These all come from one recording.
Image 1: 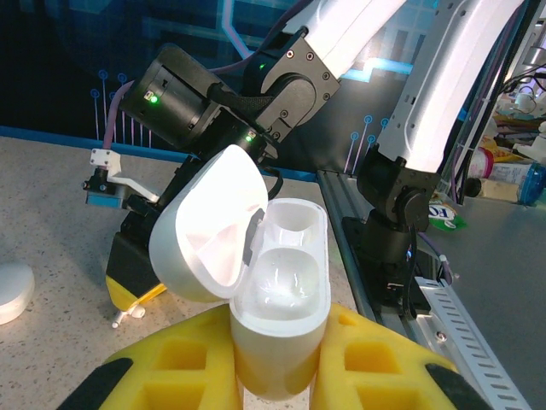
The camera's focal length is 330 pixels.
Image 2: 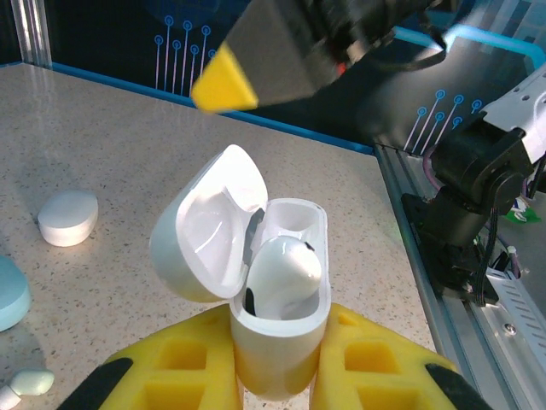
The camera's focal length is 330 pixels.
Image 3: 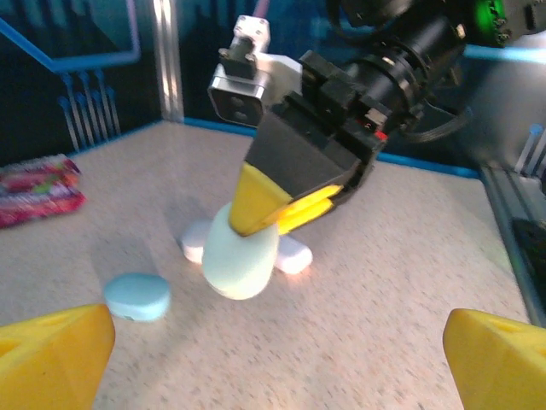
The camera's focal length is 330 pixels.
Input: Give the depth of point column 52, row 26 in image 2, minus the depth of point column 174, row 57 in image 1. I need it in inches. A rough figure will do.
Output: 16 inches.
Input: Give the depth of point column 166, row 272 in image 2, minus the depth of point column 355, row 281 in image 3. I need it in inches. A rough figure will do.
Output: -12 inches.
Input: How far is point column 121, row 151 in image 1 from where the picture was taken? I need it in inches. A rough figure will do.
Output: Roughly 27 inches.
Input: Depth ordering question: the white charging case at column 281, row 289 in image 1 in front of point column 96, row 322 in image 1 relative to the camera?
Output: Yes.
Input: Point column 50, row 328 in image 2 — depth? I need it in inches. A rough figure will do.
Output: Roughly 9 inches.
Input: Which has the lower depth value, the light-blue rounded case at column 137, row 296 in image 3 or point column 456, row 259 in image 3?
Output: The light-blue rounded case at column 137, row 296 in image 3.
